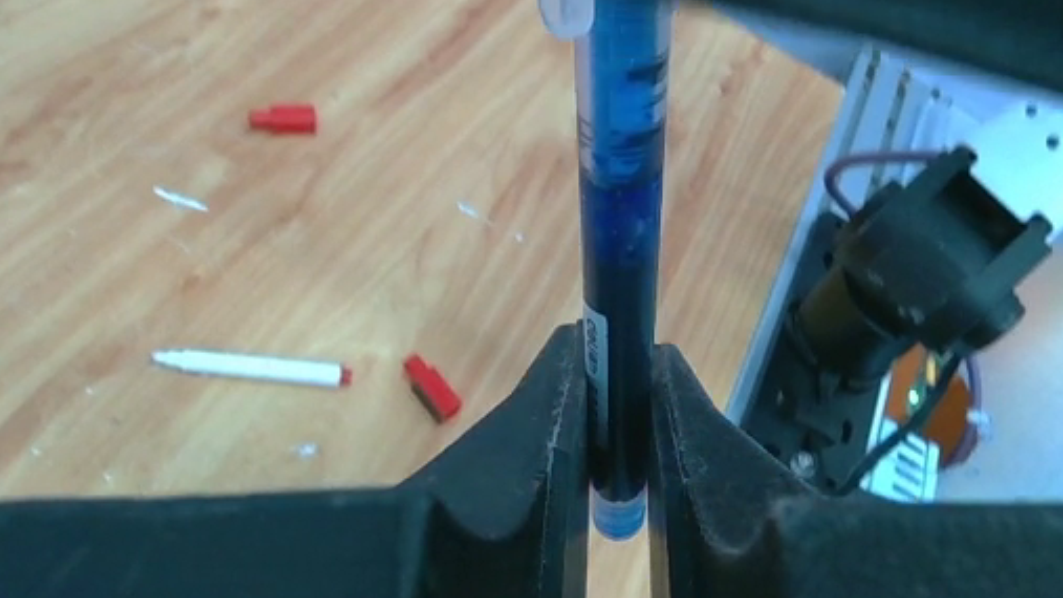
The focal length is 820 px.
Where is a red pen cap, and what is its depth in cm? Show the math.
Pixel: (284, 118)
Opposite edges: (250, 118), (315, 118)
Size in pixels = 315 − 250 = 65 px
Physical size ≈ 3.3 cm
Distance from the camera = focal length × physical size / size in pixels = 820 × 3.3 / 65 = 41.6 cm
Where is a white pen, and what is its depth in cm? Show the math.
Pixel: (189, 359)
Opposite edges: (151, 357), (350, 376)
Size in pixels = √((350 − 151)² + (376 − 357)²) = 200 px
Physical size ≈ 8.3 cm
Distance from the camera = focal length × physical size / size in pixels = 820 × 8.3 / 200 = 34.0 cm
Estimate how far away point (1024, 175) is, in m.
0.373
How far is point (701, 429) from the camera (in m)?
0.099
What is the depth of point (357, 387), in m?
0.381
